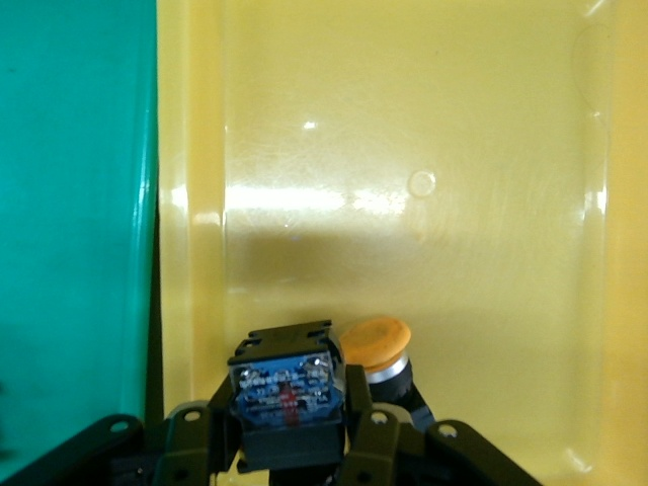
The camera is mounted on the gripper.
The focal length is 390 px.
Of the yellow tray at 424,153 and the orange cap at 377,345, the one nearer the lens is the orange cap.
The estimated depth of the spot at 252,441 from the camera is 124 millimetres.
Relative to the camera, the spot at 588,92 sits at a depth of 221 millimetres.
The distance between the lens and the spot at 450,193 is 218 millimetres.
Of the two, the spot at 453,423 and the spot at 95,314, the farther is the spot at 95,314.
